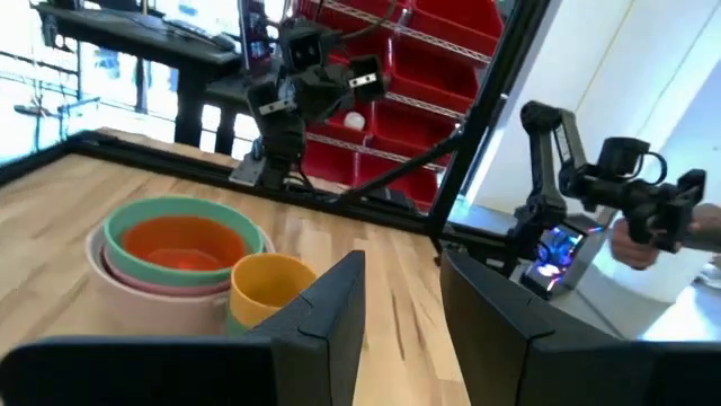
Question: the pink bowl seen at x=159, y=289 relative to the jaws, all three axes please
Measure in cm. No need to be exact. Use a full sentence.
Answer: The pink bowl seen at x=159, y=289 is 20 cm to the left, 13 cm down and 19 cm forward.

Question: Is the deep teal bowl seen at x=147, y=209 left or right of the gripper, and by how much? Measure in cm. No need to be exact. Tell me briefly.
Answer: Just about 25 cm to the left.

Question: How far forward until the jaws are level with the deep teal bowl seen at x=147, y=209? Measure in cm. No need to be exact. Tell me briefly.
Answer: I'd say 28 cm.

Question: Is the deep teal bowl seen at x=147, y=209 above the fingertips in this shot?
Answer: Yes.

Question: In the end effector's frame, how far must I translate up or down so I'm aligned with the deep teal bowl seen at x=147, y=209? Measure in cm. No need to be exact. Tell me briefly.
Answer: Shift 8 cm down.

